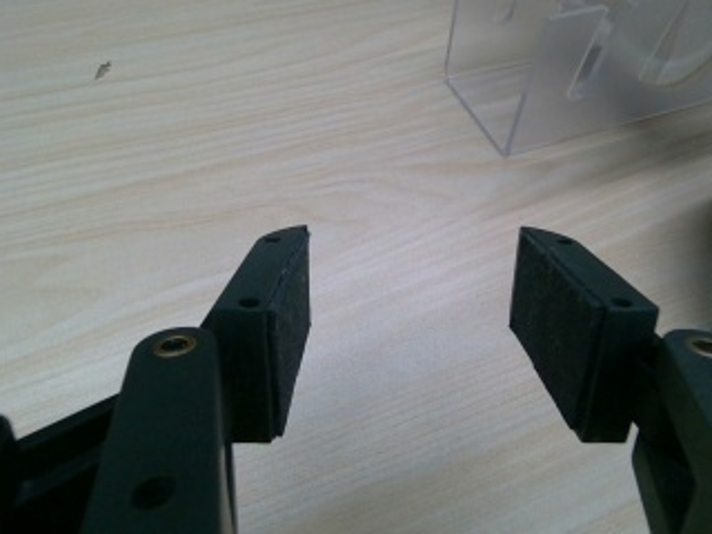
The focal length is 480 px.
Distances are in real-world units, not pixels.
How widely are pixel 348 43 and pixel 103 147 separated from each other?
0.474 ft

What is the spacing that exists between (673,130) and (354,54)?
0.574 feet

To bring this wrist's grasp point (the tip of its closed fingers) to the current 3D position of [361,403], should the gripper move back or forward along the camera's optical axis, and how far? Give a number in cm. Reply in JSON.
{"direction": "forward", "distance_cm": 5.5}

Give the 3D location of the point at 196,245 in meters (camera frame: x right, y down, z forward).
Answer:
(-0.064, -0.009, 0.199)

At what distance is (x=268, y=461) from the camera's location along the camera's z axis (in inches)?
5.98

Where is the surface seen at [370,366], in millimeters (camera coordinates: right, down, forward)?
(5, 35, 169)

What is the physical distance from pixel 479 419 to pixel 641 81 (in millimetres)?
173

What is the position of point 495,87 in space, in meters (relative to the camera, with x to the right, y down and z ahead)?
(0.074, -0.096, 0.254)

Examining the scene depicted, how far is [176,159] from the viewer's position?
0.748 ft

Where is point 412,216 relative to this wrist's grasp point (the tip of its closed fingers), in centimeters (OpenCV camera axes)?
(1.4, -1.7, 9.9)

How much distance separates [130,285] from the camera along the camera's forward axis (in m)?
0.19

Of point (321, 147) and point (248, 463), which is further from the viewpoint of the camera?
point (321, 147)

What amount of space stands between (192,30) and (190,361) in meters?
0.28

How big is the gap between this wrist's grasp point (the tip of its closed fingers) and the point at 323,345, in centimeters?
7.7

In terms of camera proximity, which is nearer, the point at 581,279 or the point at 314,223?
the point at 581,279

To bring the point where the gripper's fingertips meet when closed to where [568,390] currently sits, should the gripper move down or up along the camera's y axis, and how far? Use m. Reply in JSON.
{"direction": "down", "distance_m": 0.027}

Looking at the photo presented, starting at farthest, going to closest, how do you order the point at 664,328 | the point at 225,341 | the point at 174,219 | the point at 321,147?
the point at 321,147
the point at 174,219
the point at 664,328
the point at 225,341

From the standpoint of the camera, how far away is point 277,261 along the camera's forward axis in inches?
3.78

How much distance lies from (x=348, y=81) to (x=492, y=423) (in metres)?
0.19

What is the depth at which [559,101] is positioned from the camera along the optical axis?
0.676 feet

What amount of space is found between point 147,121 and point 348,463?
7.49 inches

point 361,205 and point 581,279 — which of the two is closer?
point 581,279

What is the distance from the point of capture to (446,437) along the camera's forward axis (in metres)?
0.15

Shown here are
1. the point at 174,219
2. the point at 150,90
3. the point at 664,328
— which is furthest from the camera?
the point at 150,90

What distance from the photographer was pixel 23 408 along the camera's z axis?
16.3cm

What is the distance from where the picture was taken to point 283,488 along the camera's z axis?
148 millimetres

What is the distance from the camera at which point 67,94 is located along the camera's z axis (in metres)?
0.26
